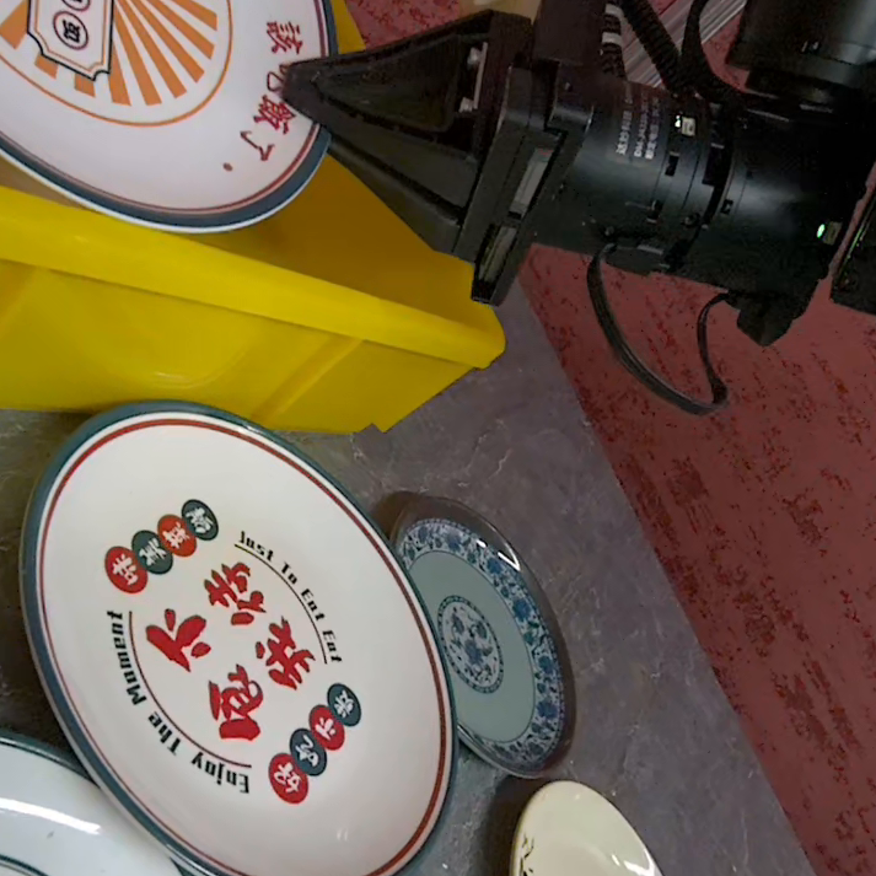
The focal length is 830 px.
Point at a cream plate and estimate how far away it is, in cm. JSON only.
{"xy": [236, 650], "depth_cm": 33.1}
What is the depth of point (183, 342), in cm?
31.1
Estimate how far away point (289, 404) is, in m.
0.388
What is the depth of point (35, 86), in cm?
24.4
